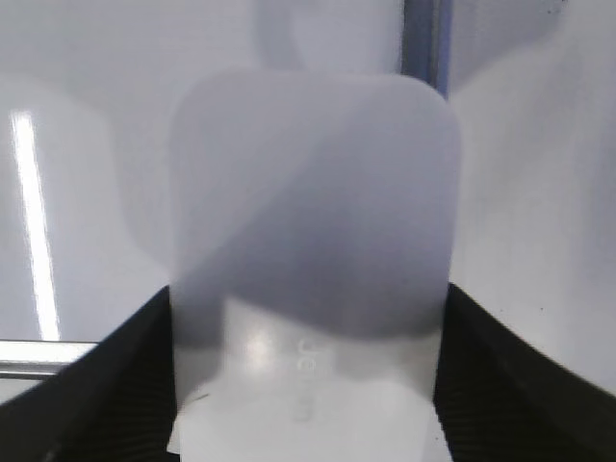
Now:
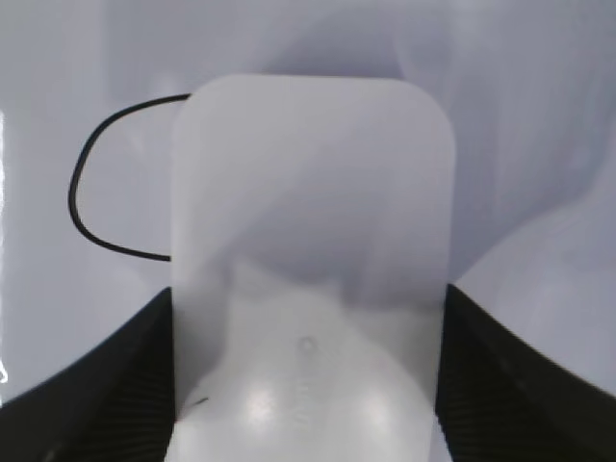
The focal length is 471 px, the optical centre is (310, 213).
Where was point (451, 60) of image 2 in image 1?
out of view
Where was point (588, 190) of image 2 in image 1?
out of view
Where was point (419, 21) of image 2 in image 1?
out of view
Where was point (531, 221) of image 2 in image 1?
out of view
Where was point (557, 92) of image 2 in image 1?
out of view
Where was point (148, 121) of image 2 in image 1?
out of view
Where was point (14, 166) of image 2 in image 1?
out of view
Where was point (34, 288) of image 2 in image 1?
out of view
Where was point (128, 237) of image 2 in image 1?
out of view
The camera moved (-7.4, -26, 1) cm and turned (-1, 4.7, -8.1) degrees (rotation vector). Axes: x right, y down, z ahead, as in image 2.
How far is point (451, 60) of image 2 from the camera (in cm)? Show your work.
Match in image 1: out of view, so can't triangulate
Estimated depth ≈ 12.3 cm
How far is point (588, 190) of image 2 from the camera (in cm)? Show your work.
Match in image 1: out of view, so can't triangulate
Estimated depth ≈ 13.1 cm
